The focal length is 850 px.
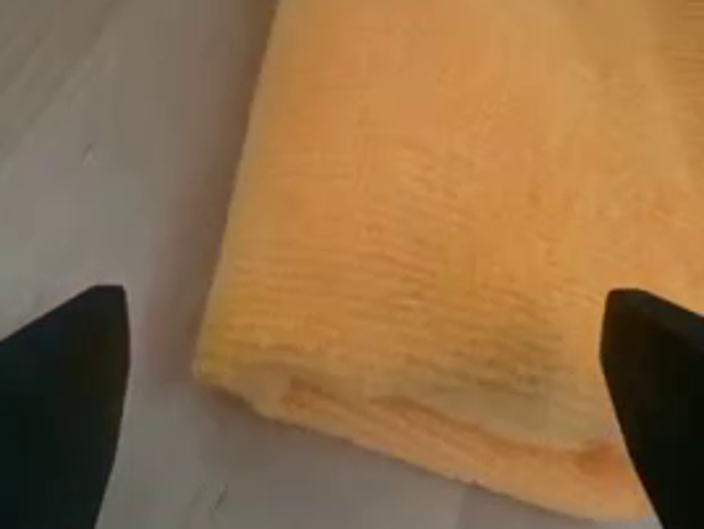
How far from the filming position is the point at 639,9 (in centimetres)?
18.6

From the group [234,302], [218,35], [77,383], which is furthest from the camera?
[218,35]

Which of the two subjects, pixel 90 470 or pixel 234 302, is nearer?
pixel 90 470

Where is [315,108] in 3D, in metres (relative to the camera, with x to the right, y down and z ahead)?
(-0.006, -0.025, 0.133)

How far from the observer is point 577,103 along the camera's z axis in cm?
16.3

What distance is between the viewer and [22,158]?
0.382 feet

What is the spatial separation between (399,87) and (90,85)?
0.050m

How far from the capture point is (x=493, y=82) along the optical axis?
0.151 m

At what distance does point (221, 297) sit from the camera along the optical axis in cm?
12.1

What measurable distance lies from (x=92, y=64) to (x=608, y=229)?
0.092 m

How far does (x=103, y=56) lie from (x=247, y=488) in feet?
0.228

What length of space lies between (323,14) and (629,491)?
0.087 m

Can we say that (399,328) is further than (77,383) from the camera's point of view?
Yes

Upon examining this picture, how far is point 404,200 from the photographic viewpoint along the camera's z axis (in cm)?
13.2

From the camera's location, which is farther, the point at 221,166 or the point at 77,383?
the point at 221,166

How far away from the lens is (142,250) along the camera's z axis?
0.412 feet

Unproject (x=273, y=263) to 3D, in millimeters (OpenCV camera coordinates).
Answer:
(-12, 0, 122)

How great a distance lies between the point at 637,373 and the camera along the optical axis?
9.0 centimetres

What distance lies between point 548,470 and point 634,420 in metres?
0.065

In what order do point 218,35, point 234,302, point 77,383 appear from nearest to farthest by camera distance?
1. point 77,383
2. point 234,302
3. point 218,35

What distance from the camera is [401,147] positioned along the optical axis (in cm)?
13.6

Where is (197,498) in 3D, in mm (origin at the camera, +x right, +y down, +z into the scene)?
(-22, 33, 122)

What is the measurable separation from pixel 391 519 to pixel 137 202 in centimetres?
6.6
